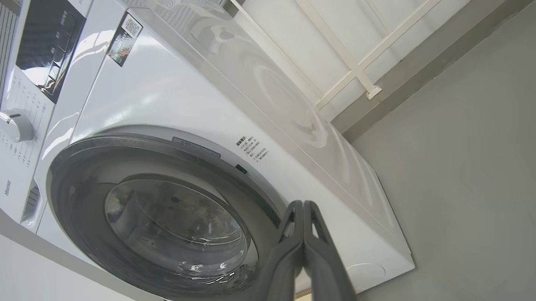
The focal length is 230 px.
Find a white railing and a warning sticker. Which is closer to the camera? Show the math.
White railing: at (355, 66), depth ≈ 101.0 cm
Warning sticker: at (249, 144), depth ≈ 36.5 cm
Compare the depths: 36.5 < 101.0
Closer to the camera: warning sticker
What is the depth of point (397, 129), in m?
0.932
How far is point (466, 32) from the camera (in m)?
0.871
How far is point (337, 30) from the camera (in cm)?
98.4
